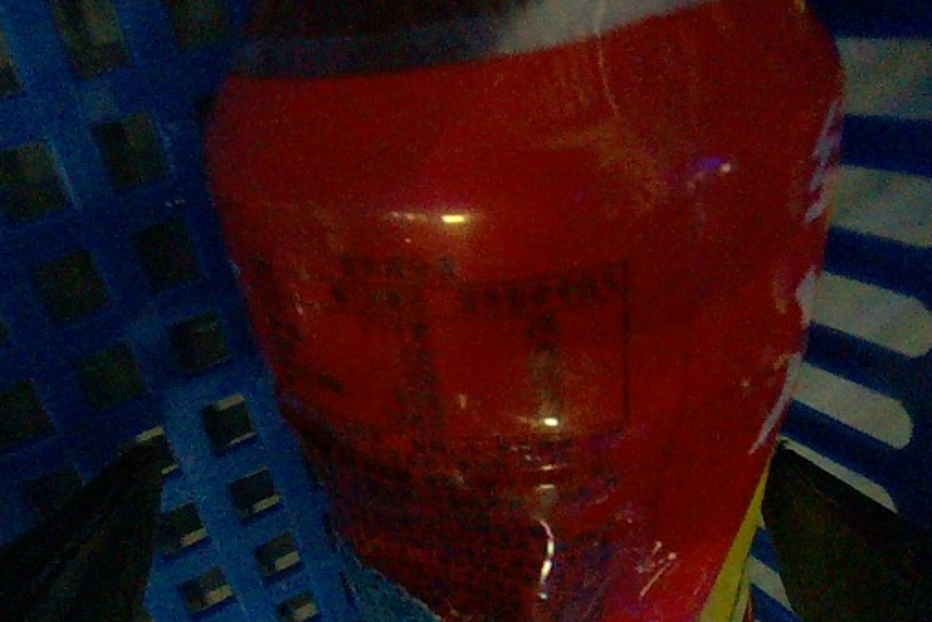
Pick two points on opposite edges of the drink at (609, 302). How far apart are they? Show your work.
True size ≈ 5.5 cm
Opposite edges: (248, 302), (808, 302)
Size in pixels = 808 − 248 = 560 px
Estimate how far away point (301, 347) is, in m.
0.071
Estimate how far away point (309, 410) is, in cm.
7.5
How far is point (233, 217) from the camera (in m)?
0.070
